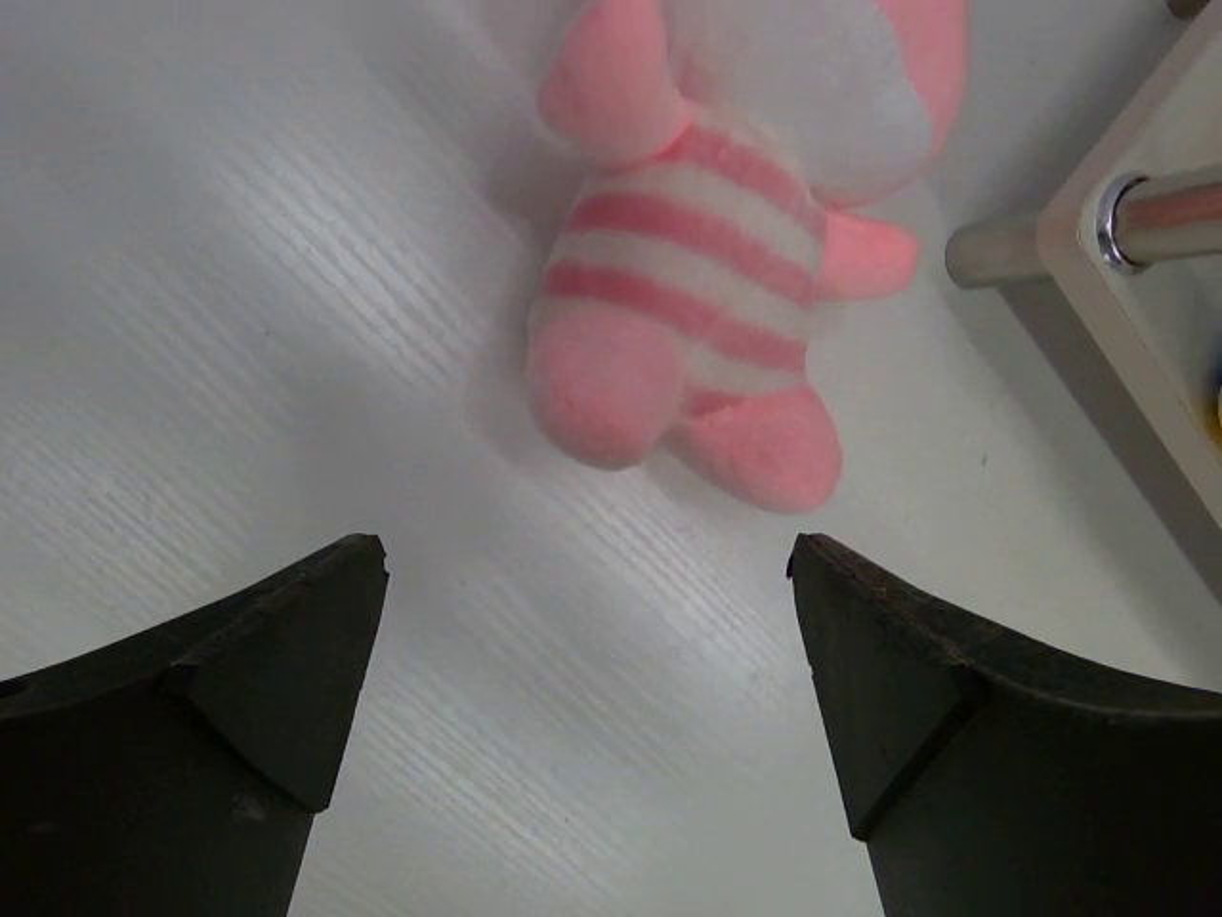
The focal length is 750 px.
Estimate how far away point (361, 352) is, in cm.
21.8
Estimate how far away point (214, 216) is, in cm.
20.1
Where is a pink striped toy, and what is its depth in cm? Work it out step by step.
Location: (701, 247)
Opposite edges: (736, 496), (753, 45)
Span in pixels = √((753 − 736)² + (496 − 45)²) = 451 px
True span ≈ 11.2 cm
Distance = focal length × true span / span in pixels = 750 × 11.2 / 451 = 18.6 cm
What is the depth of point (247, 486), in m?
0.21
